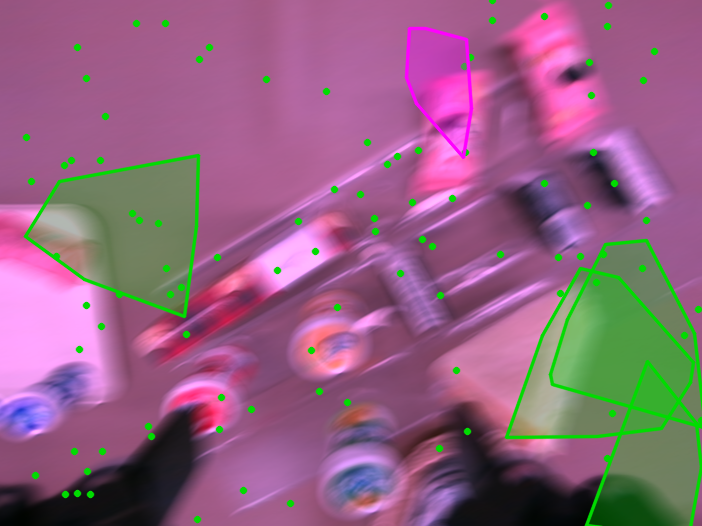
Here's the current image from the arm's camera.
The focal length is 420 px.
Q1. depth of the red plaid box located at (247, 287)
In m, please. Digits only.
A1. 0.422

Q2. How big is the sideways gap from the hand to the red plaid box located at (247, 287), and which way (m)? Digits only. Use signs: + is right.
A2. -0.100

